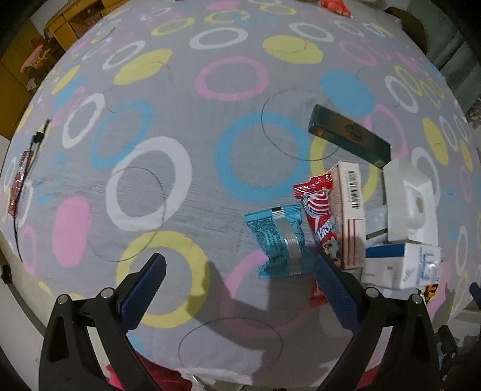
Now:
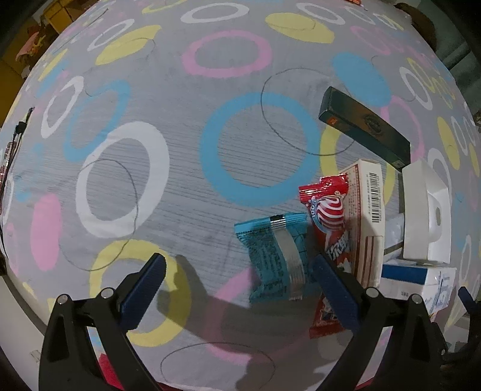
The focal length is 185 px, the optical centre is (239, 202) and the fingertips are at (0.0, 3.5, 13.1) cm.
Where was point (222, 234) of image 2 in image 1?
[235, 223]
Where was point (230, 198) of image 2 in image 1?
[240, 196]
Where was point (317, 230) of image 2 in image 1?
[308, 216]
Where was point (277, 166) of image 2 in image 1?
[276, 171]
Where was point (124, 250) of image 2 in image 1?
[153, 240]
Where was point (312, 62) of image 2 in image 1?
[302, 83]
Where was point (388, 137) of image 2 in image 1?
[368, 142]
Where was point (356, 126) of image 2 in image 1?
[339, 135]
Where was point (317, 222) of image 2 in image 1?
[308, 211]
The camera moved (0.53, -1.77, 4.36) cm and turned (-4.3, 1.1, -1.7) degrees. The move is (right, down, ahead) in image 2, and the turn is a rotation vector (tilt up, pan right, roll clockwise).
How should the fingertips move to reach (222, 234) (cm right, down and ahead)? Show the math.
Same point in image 1: (235, 223)
Lens distortion: small
With the camera's turn undone = (235, 223) rotated by (4.3, -1.1, 1.7) degrees = (231, 209)
Shift in y = 209 - 234 = -25 px
Pixels from centre = 209 - 202 = 7 px
Depth = (focal length * move down - pixels from centre * move ahead) / shift = (185 * (-1.77) - 7 * 4.36) / (-25) = (-327.45 - 30.52) / (-25) = -357.97 / (-25) = 14.3 cm
Right of the camera = (x - centre x) * depth / focal length = (222 - 239) * 14.3 / 185 = -1.3 cm
Down from the camera = (y - centre y) * depth / focal length = (234 - 202) * 14.3 / 185 = 2.5 cm
From the fingertips = (right, down, depth) - fingertips = (-1.3, 2.5, 14.3) - (0.0, 3.5, 13.1) = (-1.3, -1.0, 1.2) cm
Would the fingertips close on that exact spot? maybe
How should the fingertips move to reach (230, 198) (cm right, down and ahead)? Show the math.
Same point in image 1: (240, 196)
Lens distortion: small
With the camera's turn undone = (240, 196) rotated by (4.3, -1.1, 1.7) degrees = (237, 182)
Shift in y = 182 - 198 = -16 px
Pixels from centre = 182 - 202 = -20 px
Depth = (focal length * move down - pixels from centre * move ahead) / shift = (185 * (-1.77) - (-20) * 4.36) / (-16) = (-327.45 - (-87.2)) / (-16) = -240.25 / (-16) = 15.0 cm
Right of the camera = (x - centre x) * depth / focal length = (230 - 239) * 15.0 / 185 = -0.7 cm
Down from the camera = (y - centre y) * depth / focal length = (198 - 202) * 15.0 / 185 = -0.3 cm
From the fingertips = (right, down, depth) - fingertips = (-0.7, -0.3, 15.0) - (0.0, 3.5, 13.1) = (-0.7, -3.8, 1.9) cm
Would the fingertips close on that exact spot? no
